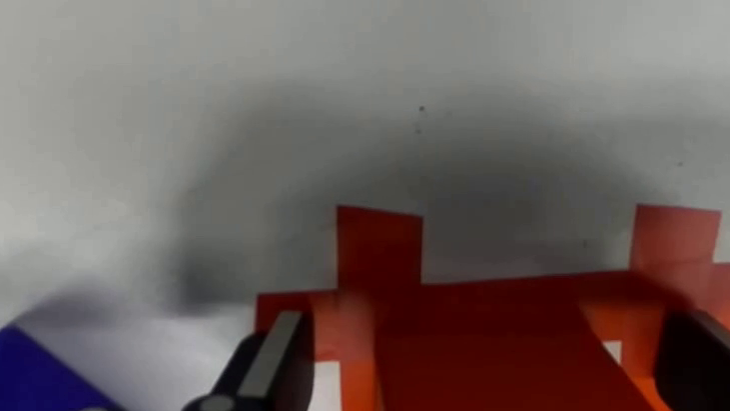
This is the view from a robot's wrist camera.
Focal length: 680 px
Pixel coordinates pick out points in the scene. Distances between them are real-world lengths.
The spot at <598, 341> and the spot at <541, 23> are 6.8 centimetres apart.
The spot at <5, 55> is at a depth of 12.9 centimetres.
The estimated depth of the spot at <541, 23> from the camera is 13.3 centimetres.
